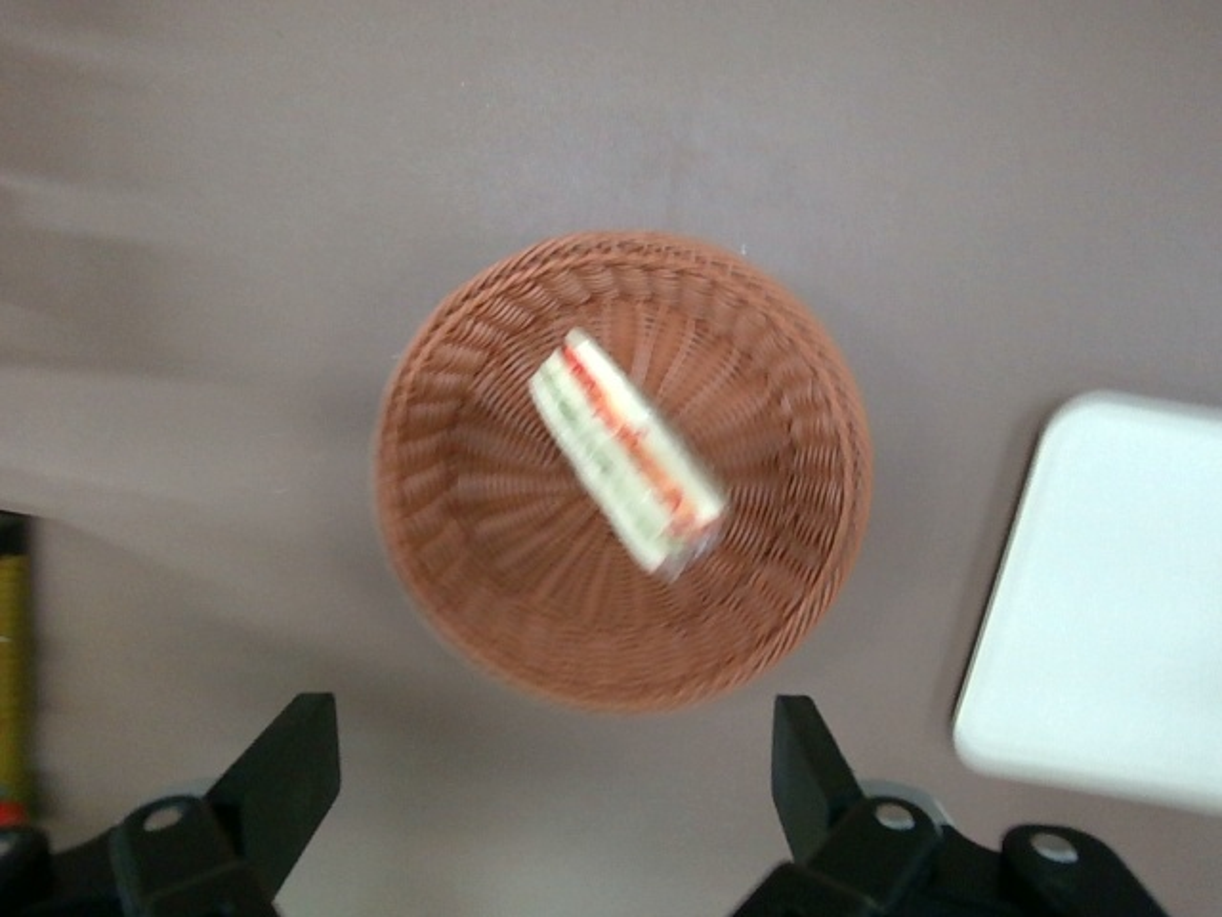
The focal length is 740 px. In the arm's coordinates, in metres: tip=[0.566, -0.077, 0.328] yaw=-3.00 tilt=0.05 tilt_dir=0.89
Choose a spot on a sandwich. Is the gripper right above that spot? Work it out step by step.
Sandwich: pixel (627, 451)
Going straight down, the gripper lands at: (607, 480)
Error right in the picture ≈ 0.010 m
Error up in the picture ≈ 0.015 m
Picture right, in the arm's axes = (cos(yaw), sin(yaw)) = (cos(-3.00), sin(-3.00)) = (-0.990, -0.141)
Picture up, in the arm's axes = (-sin(yaw), cos(yaw)) = (0.141, -0.990)
Move = error right · picture right + error up · picture up = 0.010 · (-0.990, -0.141) + 0.015 · (0.141, -0.990) = (-0.008, -0.016) m
New position = tip + move = (0.566, -0.077) + (-0.008, -0.016) = (0.558, -0.093) m
Length of the move = √((-0.008)² + (-0.016)²) = 0.018 m
Lined up (within 0.02 m)? 0.018 < 0.02, so yes
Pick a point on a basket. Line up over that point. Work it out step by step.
Basket: pixel (447, 476)
Going straight down, the gripper lands at: (607, 480)
Error right in the picture ≈ -0.106 m
Error up in the picture ≈ -0.016 m
Picture right, in the arm's axes = (cos(yaw), sin(yaw)) = (cos(-3.00), sin(-3.00)) = (-0.990, -0.141)
Picture up, in the arm's axes = (-sin(yaw), cos(yaw)) = (0.141, -0.990)
Move = error right · picture right + error up · picture up = -0.106 · (-0.990, -0.141) + (-0.016) · (0.141, -0.990) = (0.103, 0.031) m
New position = tip + move = (0.566, -0.077) + (0.103, 0.031) = (0.669, -0.046) m
Length of the move = √(0.103² + 0.031²) = 0.108 m
Already lined up (within 0.02 m)? 0.108 ≥ 0.02, so no
